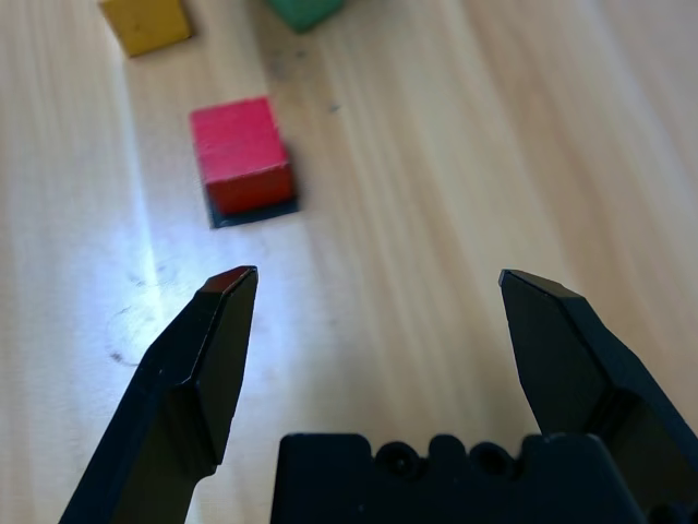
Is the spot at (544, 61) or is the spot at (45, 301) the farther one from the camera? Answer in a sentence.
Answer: The spot at (544, 61) is the farther one.
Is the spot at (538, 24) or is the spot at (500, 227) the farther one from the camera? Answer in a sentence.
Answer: The spot at (538, 24) is the farther one.
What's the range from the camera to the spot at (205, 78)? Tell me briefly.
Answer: 10.2in or so.
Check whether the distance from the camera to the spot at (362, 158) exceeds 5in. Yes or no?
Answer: Yes.
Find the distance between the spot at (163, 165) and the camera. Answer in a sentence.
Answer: It's 9.5in away.
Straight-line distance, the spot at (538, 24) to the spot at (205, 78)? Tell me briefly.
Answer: About 8.9in apart.
